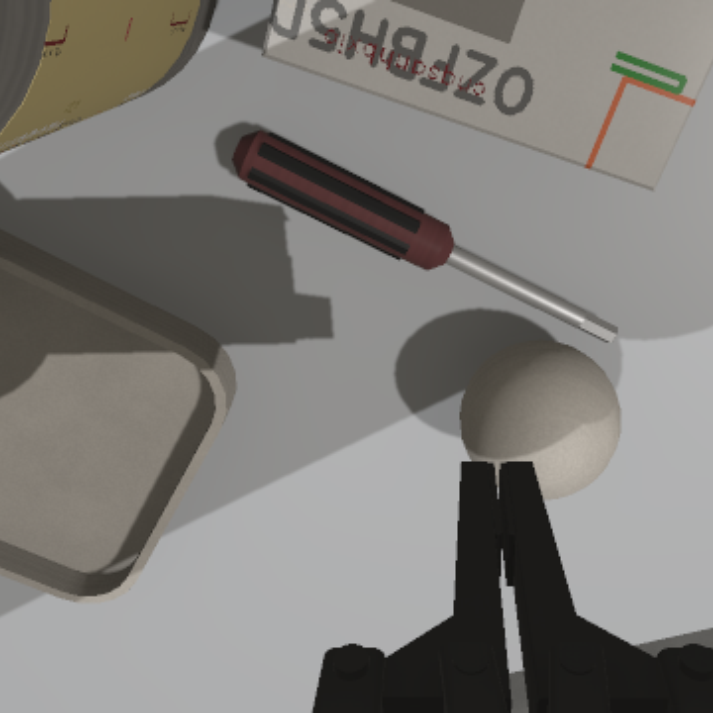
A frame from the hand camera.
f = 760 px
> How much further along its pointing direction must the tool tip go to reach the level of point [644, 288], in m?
0.068 meters.
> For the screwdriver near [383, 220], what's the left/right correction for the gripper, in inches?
0.9 inches to the left.
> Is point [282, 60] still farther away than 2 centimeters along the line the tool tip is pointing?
Yes.
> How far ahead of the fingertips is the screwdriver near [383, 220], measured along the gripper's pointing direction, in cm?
5.3 centimeters.
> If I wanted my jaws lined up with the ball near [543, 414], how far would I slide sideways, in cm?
1.3 centimeters to the right.
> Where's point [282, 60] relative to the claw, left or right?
Left.
